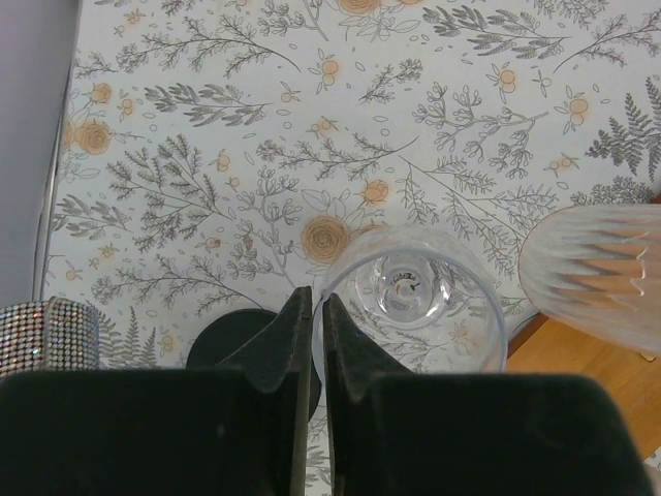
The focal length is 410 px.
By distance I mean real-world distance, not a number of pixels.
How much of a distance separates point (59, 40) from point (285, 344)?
0.42 m

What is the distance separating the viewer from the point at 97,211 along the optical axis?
35.4 centimetres

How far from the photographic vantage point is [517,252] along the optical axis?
314 mm

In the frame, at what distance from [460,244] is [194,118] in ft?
0.79

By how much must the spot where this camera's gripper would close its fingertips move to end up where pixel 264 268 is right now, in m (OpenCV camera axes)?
(-0.046, -0.004, 0.188)

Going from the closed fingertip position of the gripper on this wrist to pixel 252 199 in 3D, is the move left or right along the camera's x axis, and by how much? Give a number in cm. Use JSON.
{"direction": "left", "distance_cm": 5.7}

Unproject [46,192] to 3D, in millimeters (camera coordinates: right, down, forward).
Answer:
(-253, -54, 367)

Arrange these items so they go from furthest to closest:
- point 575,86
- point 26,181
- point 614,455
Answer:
1. point 26,181
2. point 575,86
3. point 614,455

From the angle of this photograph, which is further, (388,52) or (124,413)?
(388,52)

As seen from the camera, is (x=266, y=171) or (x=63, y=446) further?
(x=266, y=171)

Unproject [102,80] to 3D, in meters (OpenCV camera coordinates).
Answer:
(-0.191, -0.149, 0.349)

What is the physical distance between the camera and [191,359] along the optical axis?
1.086 ft

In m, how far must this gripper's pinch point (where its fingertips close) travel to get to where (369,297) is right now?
0.18

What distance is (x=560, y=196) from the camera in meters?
0.31

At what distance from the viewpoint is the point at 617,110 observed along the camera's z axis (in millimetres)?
303

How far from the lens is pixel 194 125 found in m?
0.34

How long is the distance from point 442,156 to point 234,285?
7.82 inches

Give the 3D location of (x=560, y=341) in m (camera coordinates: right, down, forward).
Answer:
(0.174, 0.065, 0.293)

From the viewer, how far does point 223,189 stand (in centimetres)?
33.9

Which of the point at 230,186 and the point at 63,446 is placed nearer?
the point at 63,446

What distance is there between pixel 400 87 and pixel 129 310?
0.30m

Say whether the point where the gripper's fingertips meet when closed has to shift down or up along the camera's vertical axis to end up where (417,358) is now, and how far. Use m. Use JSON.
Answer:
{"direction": "down", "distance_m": 0.067}

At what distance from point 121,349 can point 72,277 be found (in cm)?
7.8

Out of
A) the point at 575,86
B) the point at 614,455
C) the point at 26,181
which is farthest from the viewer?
the point at 26,181

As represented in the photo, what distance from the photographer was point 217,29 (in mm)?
335

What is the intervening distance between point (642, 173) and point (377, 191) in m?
0.20

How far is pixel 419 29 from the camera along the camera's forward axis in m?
0.32
